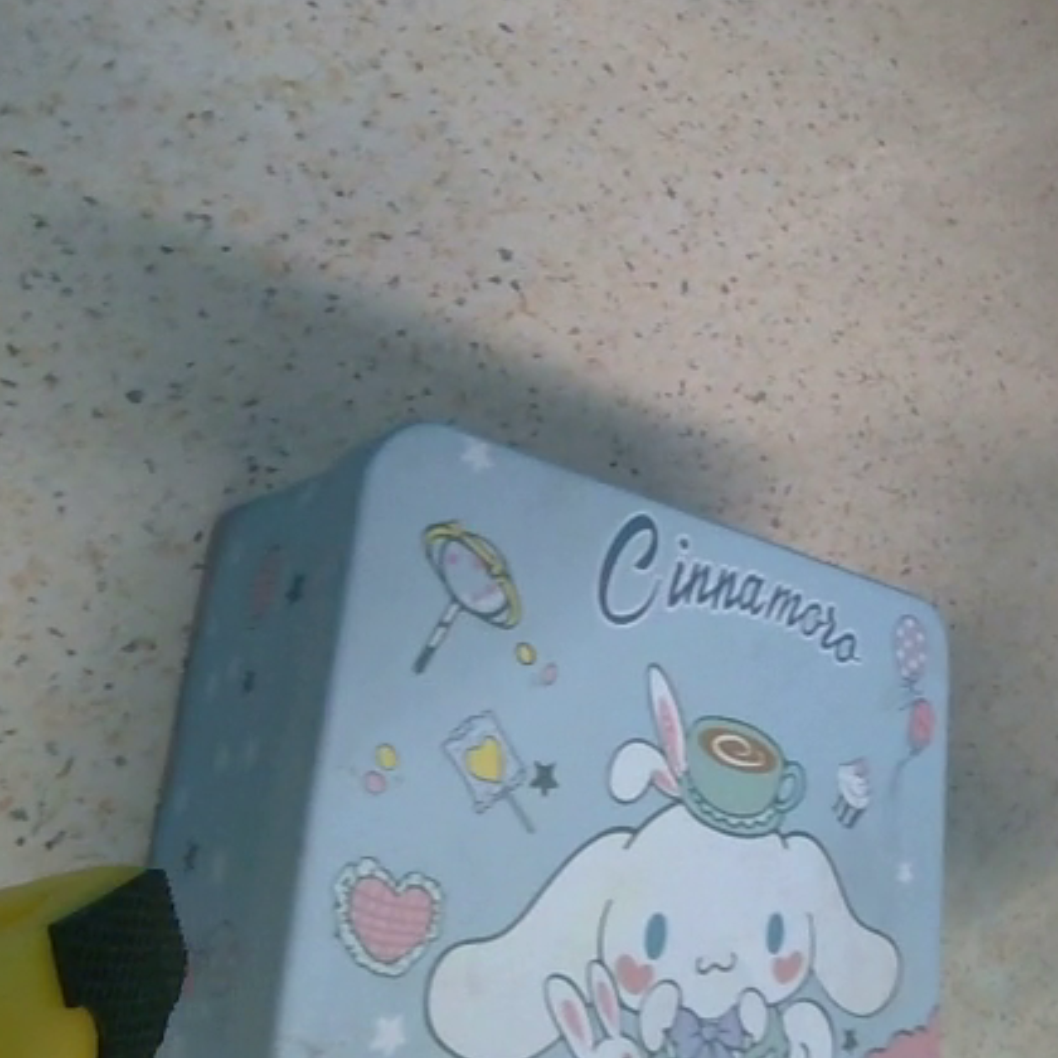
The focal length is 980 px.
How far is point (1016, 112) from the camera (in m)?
0.525
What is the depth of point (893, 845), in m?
0.237
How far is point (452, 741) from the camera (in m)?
0.158
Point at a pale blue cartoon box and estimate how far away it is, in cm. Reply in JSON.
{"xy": [550, 830], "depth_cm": 16.9}
